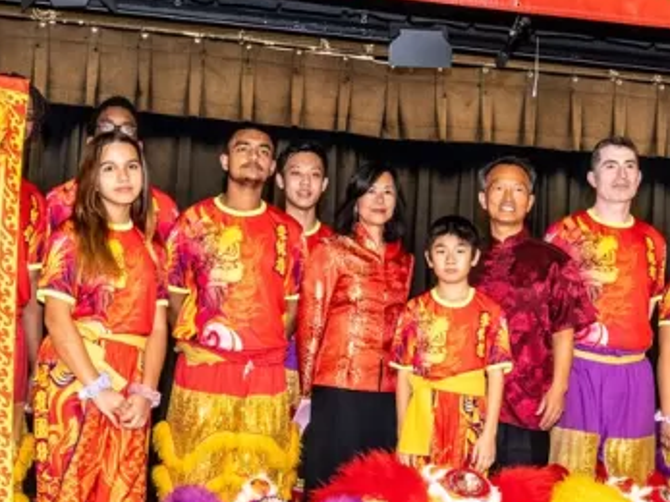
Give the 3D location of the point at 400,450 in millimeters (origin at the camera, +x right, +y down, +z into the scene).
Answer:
(212, 642, 4216)

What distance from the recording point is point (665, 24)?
4019 millimetres

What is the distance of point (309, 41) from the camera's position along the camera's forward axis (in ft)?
23.8

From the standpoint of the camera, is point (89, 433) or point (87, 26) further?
point (87, 26)

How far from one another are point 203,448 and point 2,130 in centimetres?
116

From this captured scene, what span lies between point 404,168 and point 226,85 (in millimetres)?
1367

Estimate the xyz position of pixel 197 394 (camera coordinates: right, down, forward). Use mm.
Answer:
(-439, 467, 4326)

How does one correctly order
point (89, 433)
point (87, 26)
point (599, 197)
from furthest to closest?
point (87, 26)
point (599, 197)
point (89, 433)

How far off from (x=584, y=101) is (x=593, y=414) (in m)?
3.25

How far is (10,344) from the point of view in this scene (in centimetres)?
406

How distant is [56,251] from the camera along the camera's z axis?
394 centimetres

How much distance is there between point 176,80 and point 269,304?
9.95 feet

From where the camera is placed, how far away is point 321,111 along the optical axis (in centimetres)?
720

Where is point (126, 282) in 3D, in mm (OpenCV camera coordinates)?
(-616, 96, 4009)

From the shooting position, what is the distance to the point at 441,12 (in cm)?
580

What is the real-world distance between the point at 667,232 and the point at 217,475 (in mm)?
4793

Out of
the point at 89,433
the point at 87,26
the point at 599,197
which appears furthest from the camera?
the point at 87,26

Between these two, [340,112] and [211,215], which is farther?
[340,112]

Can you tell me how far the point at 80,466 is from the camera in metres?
3.92

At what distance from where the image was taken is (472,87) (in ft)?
23.9

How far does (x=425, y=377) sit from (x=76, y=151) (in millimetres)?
4169

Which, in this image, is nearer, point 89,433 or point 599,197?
point 89,433

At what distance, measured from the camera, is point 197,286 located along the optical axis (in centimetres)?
444
